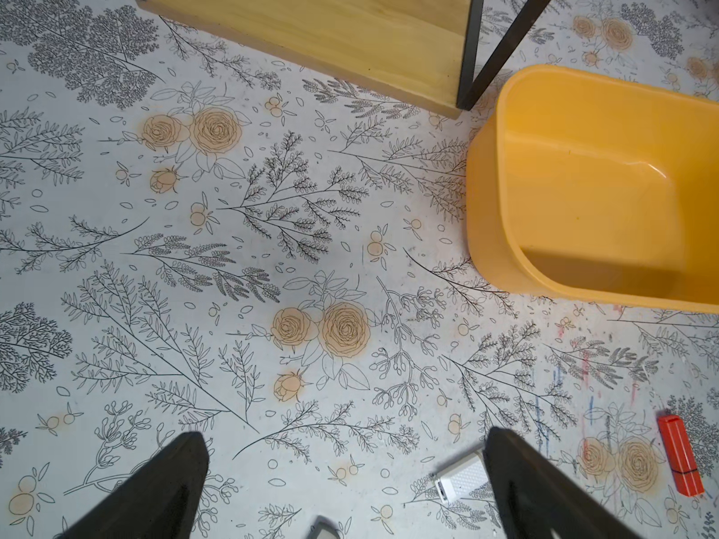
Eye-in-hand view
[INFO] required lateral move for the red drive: Right
